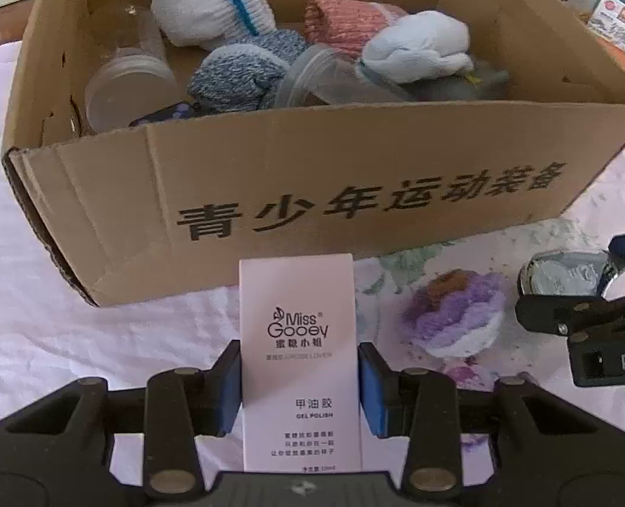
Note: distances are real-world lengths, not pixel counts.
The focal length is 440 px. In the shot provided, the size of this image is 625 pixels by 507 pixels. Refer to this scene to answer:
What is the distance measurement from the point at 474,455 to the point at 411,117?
0.494ft

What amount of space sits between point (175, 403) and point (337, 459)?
0.216 feet

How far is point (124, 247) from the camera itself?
0.497 ft

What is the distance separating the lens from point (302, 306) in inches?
5.55

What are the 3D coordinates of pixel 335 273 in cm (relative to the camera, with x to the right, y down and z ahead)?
(0.8, 0.7, 14.6)

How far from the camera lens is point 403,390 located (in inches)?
4.06

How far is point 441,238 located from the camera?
0.748 feet

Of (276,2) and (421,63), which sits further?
(276,2)

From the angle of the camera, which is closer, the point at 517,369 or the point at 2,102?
the point at 517,369

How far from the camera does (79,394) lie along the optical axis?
0.275 ft

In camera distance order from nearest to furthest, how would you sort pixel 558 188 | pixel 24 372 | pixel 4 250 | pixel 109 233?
pixel 109 233
pixel 24 372
pixel 4 250
pixel 558 188

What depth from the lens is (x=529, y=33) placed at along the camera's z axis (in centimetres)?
24.4

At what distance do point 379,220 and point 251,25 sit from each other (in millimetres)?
170

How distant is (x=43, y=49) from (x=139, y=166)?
8.0 cm

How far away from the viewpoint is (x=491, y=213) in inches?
8.68

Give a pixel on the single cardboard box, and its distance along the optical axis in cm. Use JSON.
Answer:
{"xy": [367, 198], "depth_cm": 17.1}

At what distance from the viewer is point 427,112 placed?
0.437 ft

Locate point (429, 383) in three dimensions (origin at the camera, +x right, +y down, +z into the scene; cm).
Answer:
(2.6, 2.9, 9.5)
